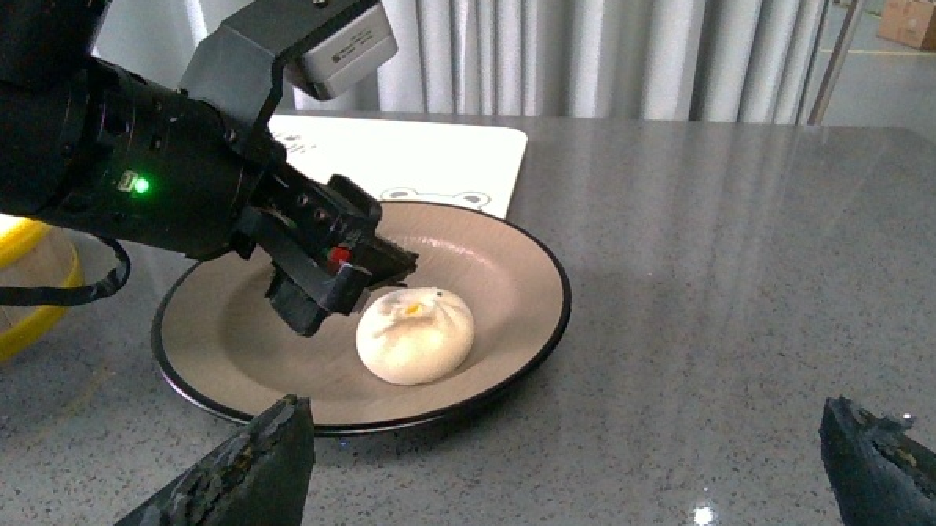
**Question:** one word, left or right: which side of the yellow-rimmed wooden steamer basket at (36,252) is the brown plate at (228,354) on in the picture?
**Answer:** Right.

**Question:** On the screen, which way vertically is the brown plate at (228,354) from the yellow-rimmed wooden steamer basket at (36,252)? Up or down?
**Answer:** Down.

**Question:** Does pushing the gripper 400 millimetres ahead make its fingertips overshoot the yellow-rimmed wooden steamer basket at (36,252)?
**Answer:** Yes.

